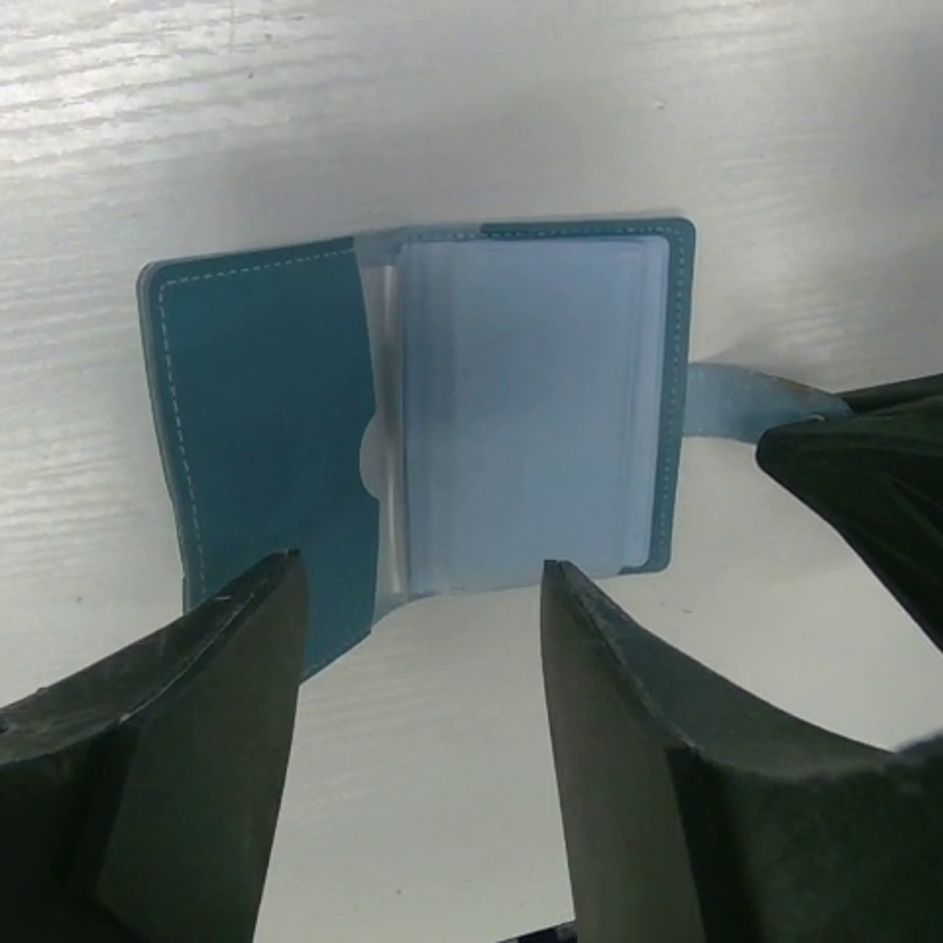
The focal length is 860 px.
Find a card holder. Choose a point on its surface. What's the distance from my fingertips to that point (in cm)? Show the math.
Where the fingertips would meet: at (424, 576), depth ≈ 14.9 cm
Card holder: at (419, 378), depth ≈ 22.3 cm
Forward = object depth - fingertip depth = 22.3 - 14.9 = 7.4 cm
Right of the fingertips ≈ -0.4 cm
Down from the fingertips ≈ -4.4 cm
Distance = √(forward² + right² + down²) = √(7.4² + (-0.4)² + (-4.4)²) = 8.6 cm
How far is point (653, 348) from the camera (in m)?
0.24
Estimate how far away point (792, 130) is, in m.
0.23
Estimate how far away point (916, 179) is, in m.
0.24
